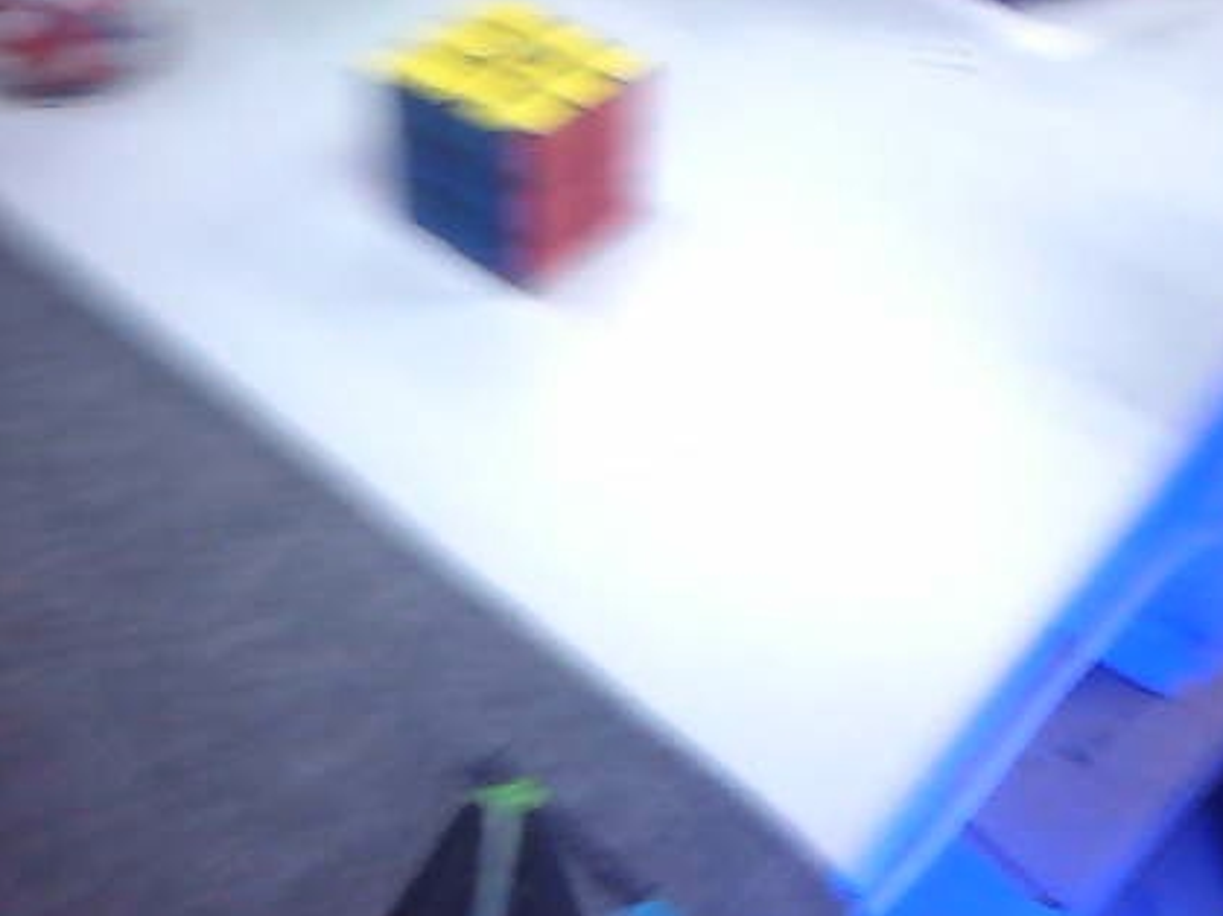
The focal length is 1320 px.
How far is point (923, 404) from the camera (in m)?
0.371
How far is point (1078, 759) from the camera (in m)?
0.756
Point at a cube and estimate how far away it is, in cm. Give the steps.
Location: (518, 103)
Edge pixels: (493, 273), (524, 3)
Size in the image = sqrt((524 - 493)^2 + (273 - 3)^2) = 272 px
True size ≈ 8.3 cm
Depth = focal length * true size / size in the image = 1320 * 8.3 / 272 = 40.3 cm
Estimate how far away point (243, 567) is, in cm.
29.1
